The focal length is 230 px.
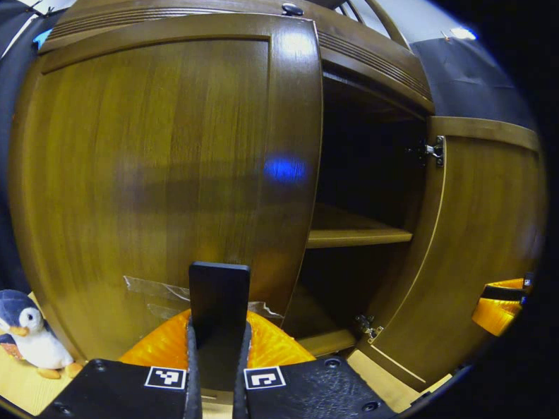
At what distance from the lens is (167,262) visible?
6.25 inches

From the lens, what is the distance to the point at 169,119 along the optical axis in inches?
5.28

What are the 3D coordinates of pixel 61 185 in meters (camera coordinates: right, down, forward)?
(-0.183, -0.025, 0.124)

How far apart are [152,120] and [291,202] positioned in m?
0.12

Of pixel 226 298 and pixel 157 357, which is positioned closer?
pixel 157 357

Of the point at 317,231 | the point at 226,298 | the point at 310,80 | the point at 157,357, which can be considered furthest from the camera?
the point at 317,231

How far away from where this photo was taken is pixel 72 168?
12.4cm

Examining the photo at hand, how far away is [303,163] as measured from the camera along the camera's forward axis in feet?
0.53

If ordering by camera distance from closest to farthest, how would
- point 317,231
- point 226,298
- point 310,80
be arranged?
point 226,298, point 310,80, point 317,231

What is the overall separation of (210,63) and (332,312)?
552mm

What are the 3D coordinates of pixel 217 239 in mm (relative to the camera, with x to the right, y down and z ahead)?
(-46, 26, 162)

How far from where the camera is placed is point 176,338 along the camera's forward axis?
97 mm

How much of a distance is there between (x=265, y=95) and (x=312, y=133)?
4.6 centimetres

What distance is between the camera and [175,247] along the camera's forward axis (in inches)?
6.21

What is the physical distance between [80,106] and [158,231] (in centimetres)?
14.0

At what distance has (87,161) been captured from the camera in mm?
125

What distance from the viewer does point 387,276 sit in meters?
0.37

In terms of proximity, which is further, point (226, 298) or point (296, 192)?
point (296, 192)

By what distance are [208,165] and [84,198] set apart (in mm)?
111

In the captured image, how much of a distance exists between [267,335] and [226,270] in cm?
5.0

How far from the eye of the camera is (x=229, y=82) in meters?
0.14

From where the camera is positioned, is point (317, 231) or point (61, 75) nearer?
point (61, 75)

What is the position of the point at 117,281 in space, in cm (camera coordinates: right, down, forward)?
(-13.9, 7.5, 15.3)
